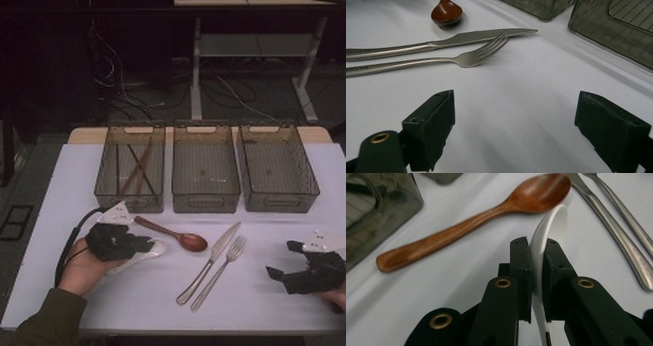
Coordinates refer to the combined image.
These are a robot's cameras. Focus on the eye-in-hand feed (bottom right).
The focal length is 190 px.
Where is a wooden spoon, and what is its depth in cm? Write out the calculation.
Position in the image: (474, 218)
Endpoints: (383, 272), (568, 179)
Apparent span = sqrt((568 - 383)^2 + (272 - 179)^2) = 207 px
True span ≈ 18.2 cm
Depth = focal length * true span / apparent span = 190 * 18.2 / 207 = 16.7 cm
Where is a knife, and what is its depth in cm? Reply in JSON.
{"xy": [601, 210], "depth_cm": 19.5}
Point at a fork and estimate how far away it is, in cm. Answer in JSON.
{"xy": [625, 211], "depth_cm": 20.0}
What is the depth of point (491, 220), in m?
0.177
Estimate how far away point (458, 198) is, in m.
0.185
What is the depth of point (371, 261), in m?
0.144
